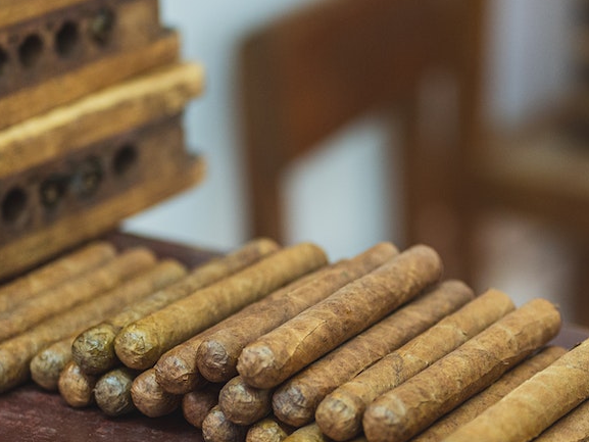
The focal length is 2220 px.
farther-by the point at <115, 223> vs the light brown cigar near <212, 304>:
0.151 m
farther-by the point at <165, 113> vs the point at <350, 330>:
0.188 m
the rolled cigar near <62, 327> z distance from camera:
0.899 m
